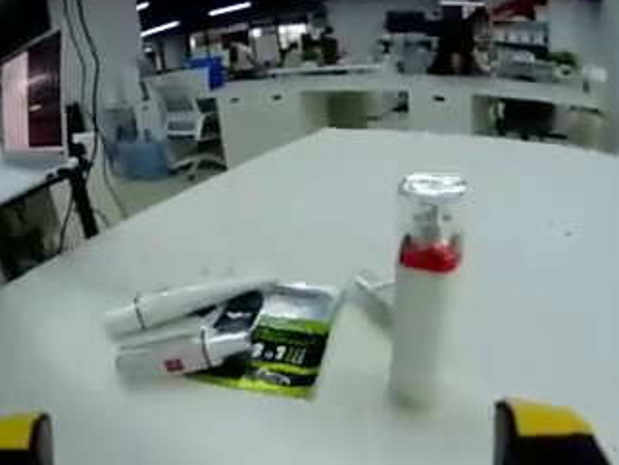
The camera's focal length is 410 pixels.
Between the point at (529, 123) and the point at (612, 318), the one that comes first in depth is the point at (612, 318).
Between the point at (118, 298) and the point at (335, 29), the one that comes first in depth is the point at (118, 298).
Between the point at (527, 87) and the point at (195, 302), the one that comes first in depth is the point at (195, 302).
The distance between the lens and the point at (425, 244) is 23.2 cm.
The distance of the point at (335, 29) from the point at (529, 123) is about 380.8 cm.
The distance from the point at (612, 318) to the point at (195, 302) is 43.8 cm.
